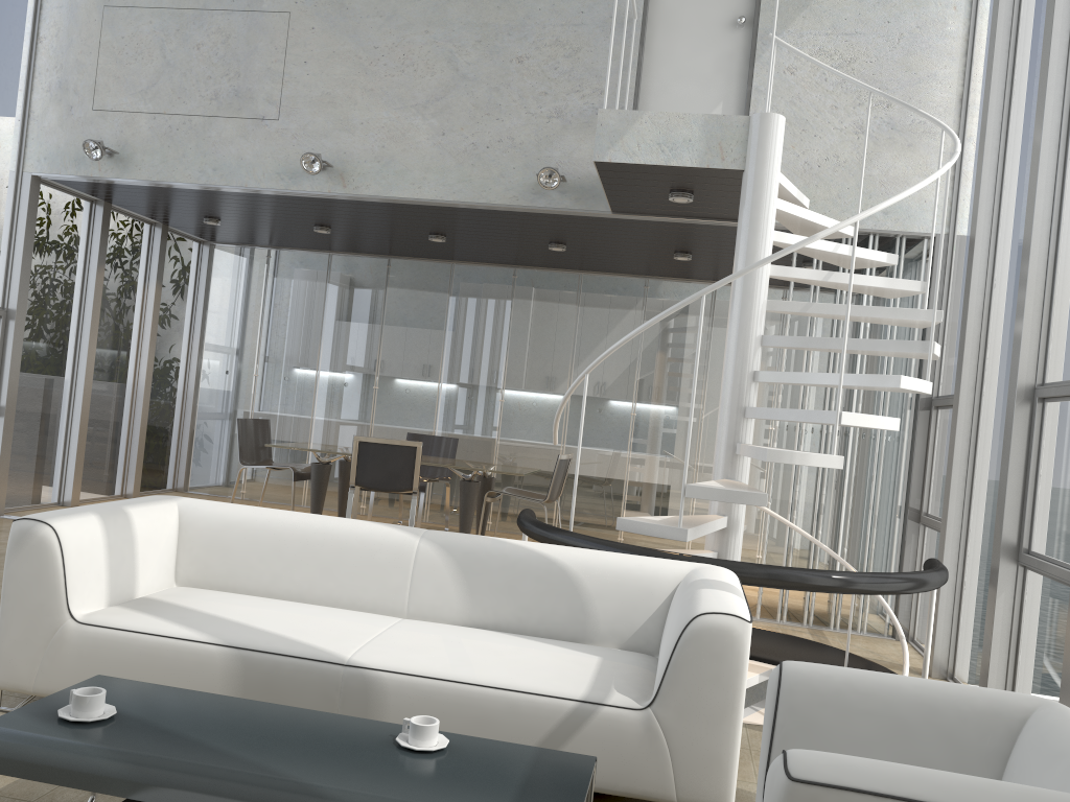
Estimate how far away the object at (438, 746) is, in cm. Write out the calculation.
Endpoints: (394, 740), (449, 741)
True size ≈ 13.8 cm
Size in pixels = sqrt((449 - 394)^2 + (741 - 740)^2) = 55 px
Focal length ≈ 930 px
Distance from the camera = focal length * true size / size in pixels = 930 * 13.8 / 55 = 233.3 cm
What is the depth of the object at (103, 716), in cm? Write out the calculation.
Endpoints: (57, 714), (116, 712)
True size ≈ 14.8 cm
Size in pixels = sqrt((116 - 57)^2 + (714 - 712)^2) = 59 px
Distance from the camera = focal length * true size / size in pixels = 930 * 14.8 / 59 = 233.3 cm
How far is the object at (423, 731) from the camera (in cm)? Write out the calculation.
Endpoints: (402, 731), (438, 731)
True size ≈ 9.2 cm
Size in pixels = 438 - 402 = 36 px
Distance from the camera = focal length * true size / size in pixels = 930 * 9.2 / 36 = 237.7 cm
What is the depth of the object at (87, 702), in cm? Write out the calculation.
Endpoints: (69, 701), (105, 701)
True size ≈ 8.8 cm
Size in pixels = 105 - 69 = 36 px
Distance from the camera = focal length * true size / size in pixels = 930 * 8.8 / 36 = 227.3 cm
